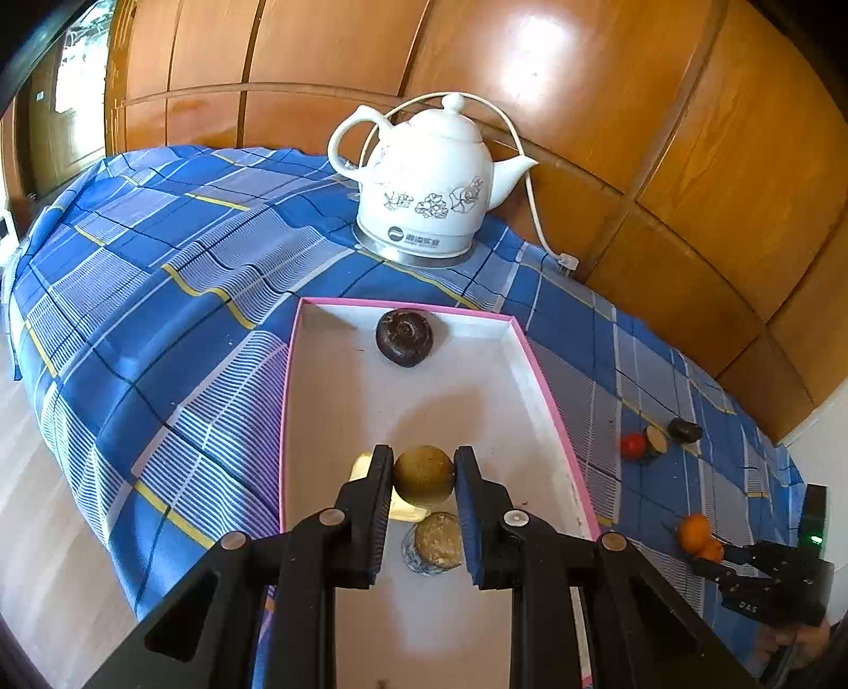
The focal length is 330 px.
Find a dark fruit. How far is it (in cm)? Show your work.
Pixel: (404, 333)
Endpoints: (404, 309), (404, 366)
Span in the image = 366 - 309 = 57 px
Physical span ≈ 4.5 cm
Depth = focal length * physical span / span in the image = 330 * 4.5 / 57 = 26.1 cm
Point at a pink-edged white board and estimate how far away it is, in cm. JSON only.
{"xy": [411, 632], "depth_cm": 13.8}
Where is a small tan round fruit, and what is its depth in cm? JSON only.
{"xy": [422, 475], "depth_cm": 10.4}
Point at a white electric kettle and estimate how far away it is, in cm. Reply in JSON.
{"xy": [431, 180], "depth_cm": 28.3}
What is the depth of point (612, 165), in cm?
34.3
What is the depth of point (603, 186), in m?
0.37
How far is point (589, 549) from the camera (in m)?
0.06
